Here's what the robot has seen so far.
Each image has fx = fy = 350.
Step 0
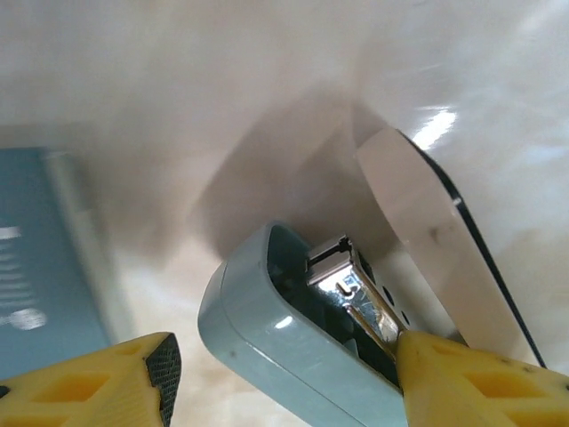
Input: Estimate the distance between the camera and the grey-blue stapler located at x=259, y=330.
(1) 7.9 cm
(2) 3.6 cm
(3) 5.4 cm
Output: 1
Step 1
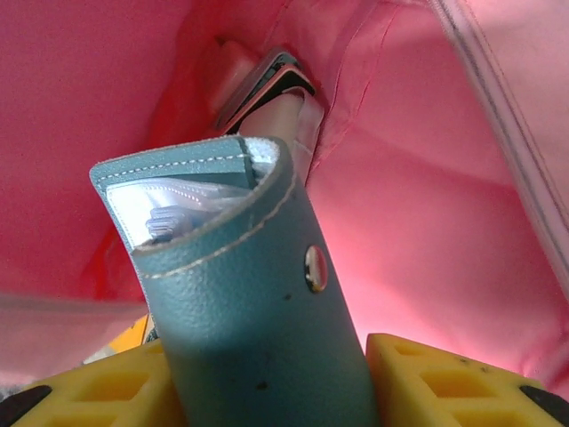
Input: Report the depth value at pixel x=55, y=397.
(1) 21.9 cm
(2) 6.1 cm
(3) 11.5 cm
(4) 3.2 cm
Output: 2
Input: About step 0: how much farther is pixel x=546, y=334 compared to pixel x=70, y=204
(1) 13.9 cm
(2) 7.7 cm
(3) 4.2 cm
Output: 3
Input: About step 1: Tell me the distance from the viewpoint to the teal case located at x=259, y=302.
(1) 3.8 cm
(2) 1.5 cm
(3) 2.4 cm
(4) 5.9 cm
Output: 4
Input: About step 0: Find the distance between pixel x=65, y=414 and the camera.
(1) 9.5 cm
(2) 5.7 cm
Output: 2
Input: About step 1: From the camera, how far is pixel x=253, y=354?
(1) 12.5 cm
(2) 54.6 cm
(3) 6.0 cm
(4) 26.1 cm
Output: 3
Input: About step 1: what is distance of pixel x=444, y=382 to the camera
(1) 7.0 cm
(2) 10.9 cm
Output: 1
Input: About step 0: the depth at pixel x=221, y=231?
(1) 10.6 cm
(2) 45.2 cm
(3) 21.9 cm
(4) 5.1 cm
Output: 1
